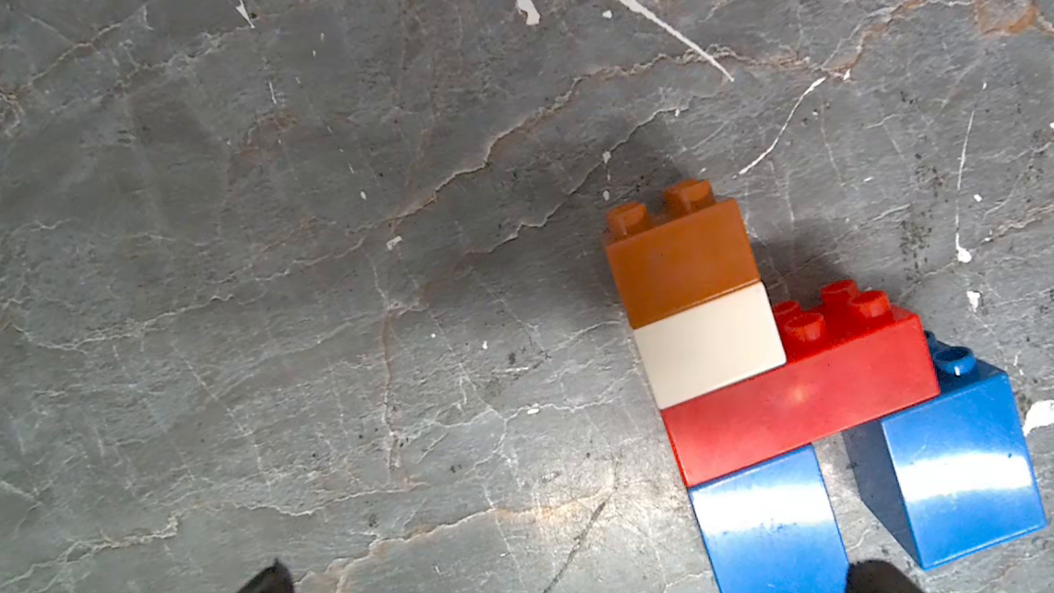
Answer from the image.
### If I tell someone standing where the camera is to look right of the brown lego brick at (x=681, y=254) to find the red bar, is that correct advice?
Yes

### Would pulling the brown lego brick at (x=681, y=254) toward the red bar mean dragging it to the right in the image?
Yes

